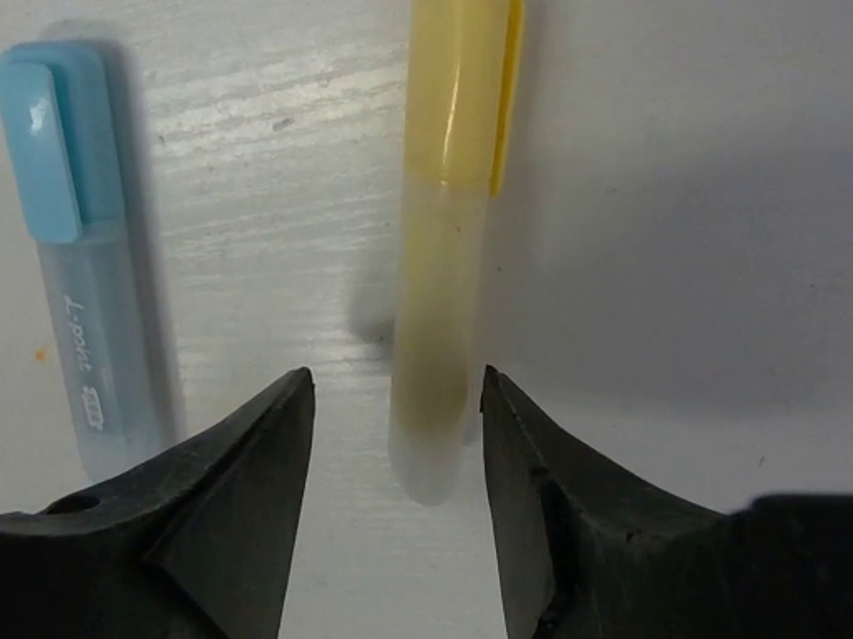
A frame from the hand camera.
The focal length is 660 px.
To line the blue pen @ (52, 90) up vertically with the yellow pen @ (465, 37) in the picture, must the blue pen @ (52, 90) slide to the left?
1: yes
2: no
2: no
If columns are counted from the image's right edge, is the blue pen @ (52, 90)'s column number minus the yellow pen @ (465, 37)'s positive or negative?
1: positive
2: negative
1: positive
